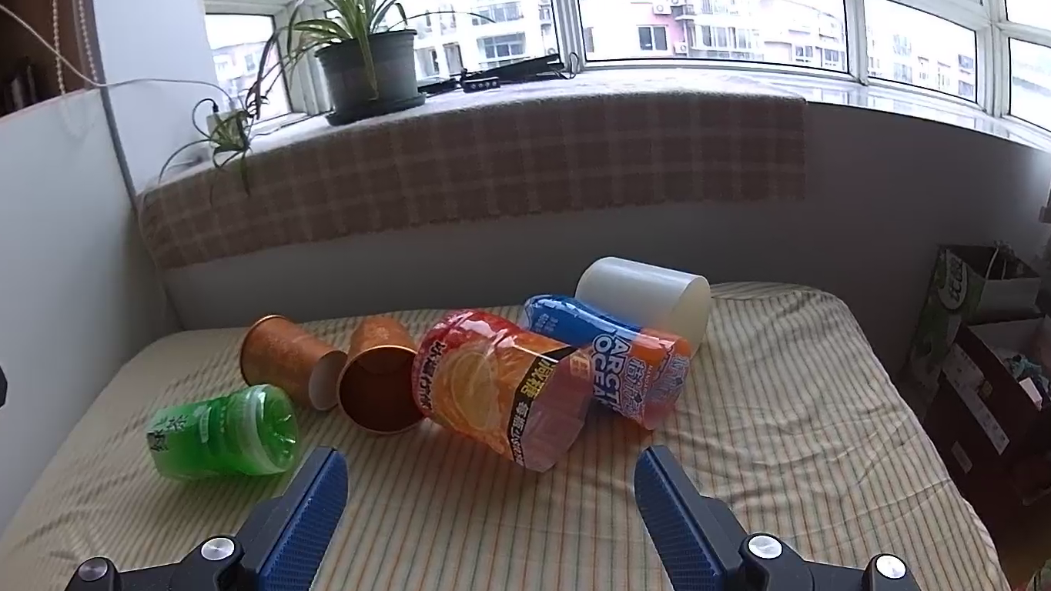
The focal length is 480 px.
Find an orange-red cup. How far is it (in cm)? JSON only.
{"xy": [279, 352], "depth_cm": 36.0}
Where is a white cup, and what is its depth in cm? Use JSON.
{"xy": [664, 299], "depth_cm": 32.1}
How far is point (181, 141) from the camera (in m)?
0.655
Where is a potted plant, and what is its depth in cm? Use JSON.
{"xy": [361, 39], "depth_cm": 51.7}
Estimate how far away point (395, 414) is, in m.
0.353
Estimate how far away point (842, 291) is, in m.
0.524
